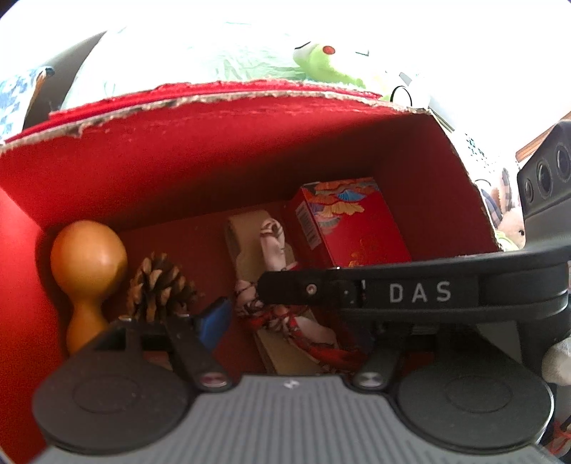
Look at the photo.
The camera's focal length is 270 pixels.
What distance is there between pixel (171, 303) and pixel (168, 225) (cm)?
7.8 cm

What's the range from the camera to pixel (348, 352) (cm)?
17.0 cm

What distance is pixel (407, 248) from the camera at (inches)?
8.9 in

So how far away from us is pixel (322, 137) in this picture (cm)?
16.7 cm

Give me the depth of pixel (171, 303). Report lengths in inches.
5.7 in

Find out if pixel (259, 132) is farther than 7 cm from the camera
Yes

